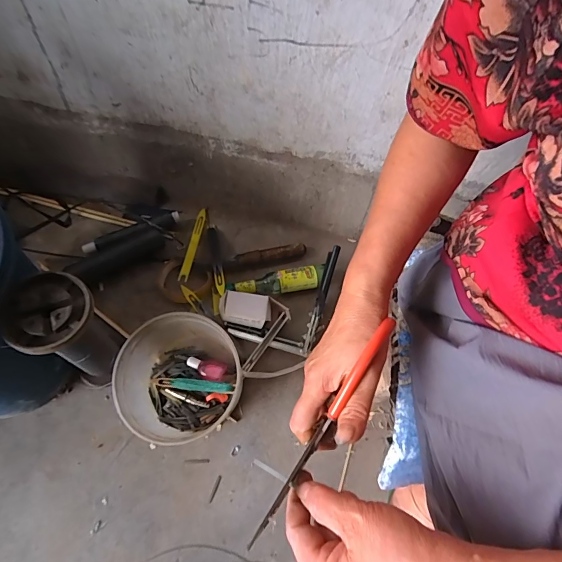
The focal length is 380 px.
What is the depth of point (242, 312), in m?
0.58
